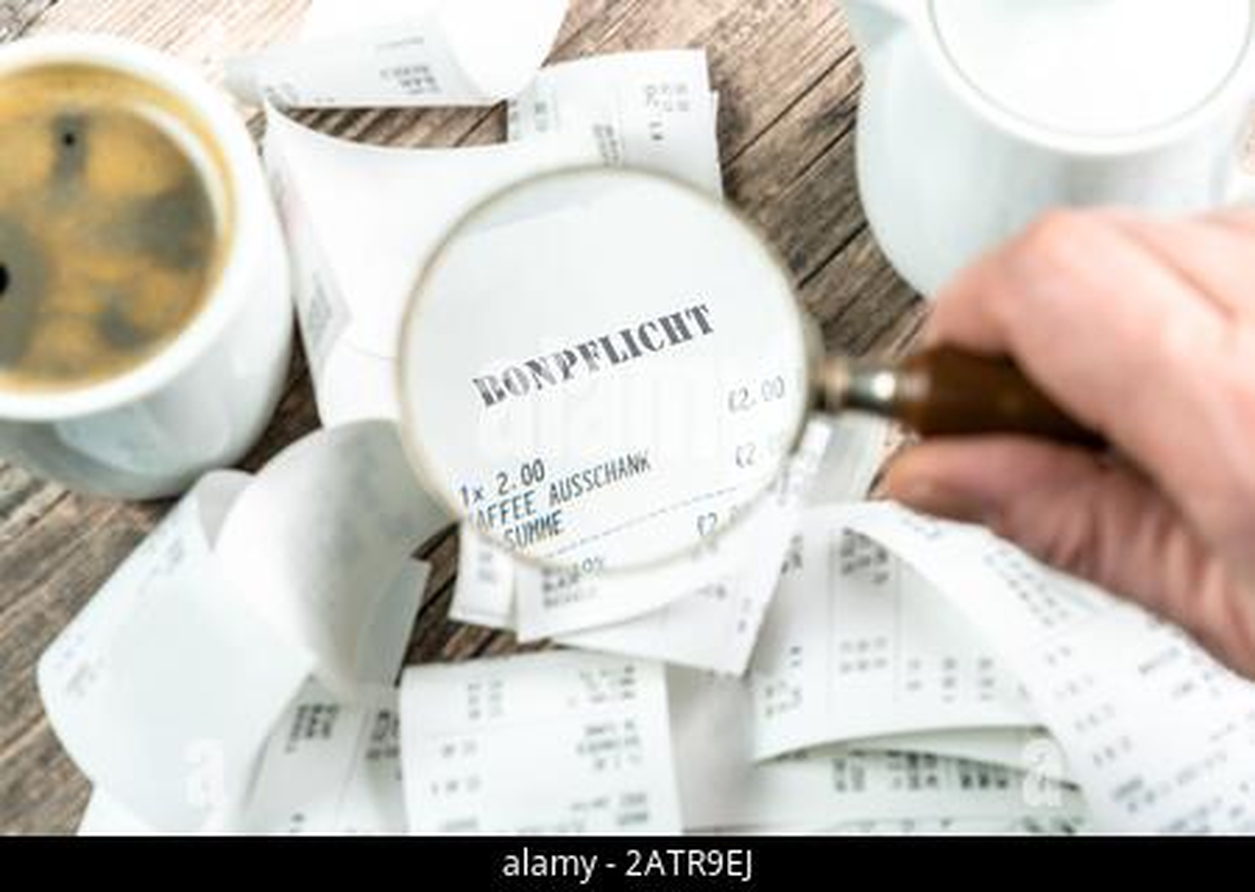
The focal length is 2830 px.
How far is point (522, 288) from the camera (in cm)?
59.4
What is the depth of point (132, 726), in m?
0.576
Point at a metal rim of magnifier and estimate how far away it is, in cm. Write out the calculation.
Pixel: (612, 177)
Edge pixels: (394, 377), (818, 349)
Apparent size = sqrt((818 - 394)^2 + (377 - 349)^2) = 425 px
Real size: about 8.6 cm
Distance from the camera = focal length * real size / apparent size = 2830 * 8.6 / 425 = 57.3 cm
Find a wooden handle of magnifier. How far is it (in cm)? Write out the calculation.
Pixel: (952, 397)
Edge pixels: (824, 374), (1100, 439)
Apparent size = sqrt((1100 - 824)^2 + (439 - 374)^2) = 284 px
Real size: about 4.8 cm
Distance from the camera = focal length * real size / apparent size = 2830 * 4.8 / 284 = 47.8 cm
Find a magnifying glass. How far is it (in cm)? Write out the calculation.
Pixel: (640, 374)
Edge pixels: (400, 352), (1086, 436)
Apparent size = sqrt((1086 - 400)^2 + (436 - 352)^2) = 691 px
Real size: about 14.4 cm
Distance from the camera = focal length * real size / apparent size = 2830 * 14.4 / 691 = 59.0 cm
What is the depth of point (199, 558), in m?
0.572
